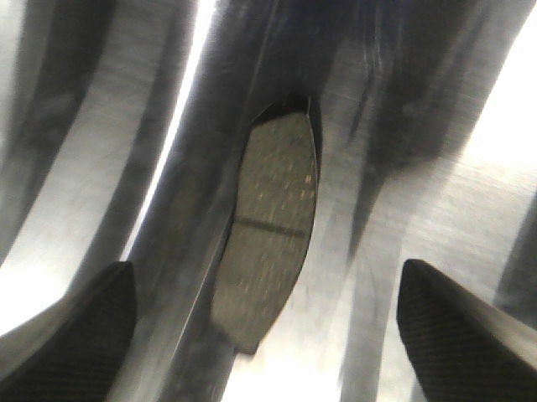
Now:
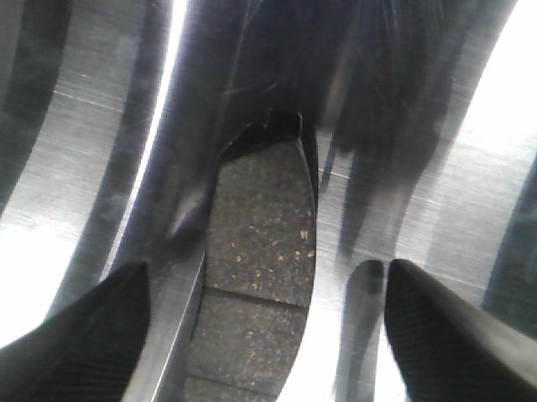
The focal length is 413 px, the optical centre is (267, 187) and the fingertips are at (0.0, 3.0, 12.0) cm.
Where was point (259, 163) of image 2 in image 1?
[279, 127]
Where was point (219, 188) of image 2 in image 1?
[249, 144]
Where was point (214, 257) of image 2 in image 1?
[242, 196]
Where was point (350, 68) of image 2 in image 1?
[344, 66]
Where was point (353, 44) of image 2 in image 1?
[346, 50]
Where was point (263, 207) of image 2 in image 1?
[280, 158]
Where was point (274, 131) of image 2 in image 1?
[289, 104]
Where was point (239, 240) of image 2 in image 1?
[261, 183]
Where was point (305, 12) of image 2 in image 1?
[315, 28]
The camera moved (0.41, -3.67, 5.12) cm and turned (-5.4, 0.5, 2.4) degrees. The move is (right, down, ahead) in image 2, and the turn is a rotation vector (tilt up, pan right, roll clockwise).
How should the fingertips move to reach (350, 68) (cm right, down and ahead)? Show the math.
Match in image 1: (344, 66)
Lens distortion: small
Corrected for the turn = (344, 66) rotated by (5.4, -0.5, -2.4) degrees = (337, 19)
Parallax in y = 19 - 68 = -49 px
Pixels from centre = 19 - 187 = -168 px
Depth = (focal length · move down - pixels from centre · move ahead) / parallax = (413 · (-3.67) - (-168) · 5.12) / (-49) = (-1515.71 - (-860.16)) / (-49) = -655.55 / (-49) = 13.4 cm
Right of the camera = (x - centre x) · depth / focal length = (350 - 267) · 13.4 / 413 = 2.7 cm
Down from the camera = (y - centre y) · depth / focal length = (68 - 187) · 13.4 / 413 = -3.9 cm
From the fingertips = (right, down, depth) - fingertips = (2.7, -3.9, 13.4) - (0.0, 3.0, 12.0) = (2.7, -6.9, 1.4) cm
Is that point where the fingertips would close? no
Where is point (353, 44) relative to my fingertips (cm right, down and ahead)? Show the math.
Match in image 1: (346, 50)
Lens distortion: small
Corrected for the turn = (346, 50) rotated by (5.4, -0.5, -2.4) degrees = (338, 2)
Parallax in y = 2 - 44 = -42 px
Pixels from centre = 2 - 187 = -185 px
Depth = (focal length · move down - pixels from centre · move ahead) / parallax = (413 · (-3.67) - (-185) · 5.12) / (-42) = (-1515.71 - (-947.2)) / (-42) = -568.51 / (-42) = 13.5 cm
Right of the camera = (x - centre x) · depth / focal length = (353 - 267) · 13.5 / 413 = 2.8 cm
Down from the camera = (y - centre y) · depth / focal length = (44 - 187) · 13.5 / 413 = -4.7 cm
From the fingertips = (right, down, depth) - fingertips = (2.8, -4.7, 13.5) - (0.0, 3.0, 12.0) = (2.8, -7.7, 1.5) cm
Is that point where the fingertips would close? no
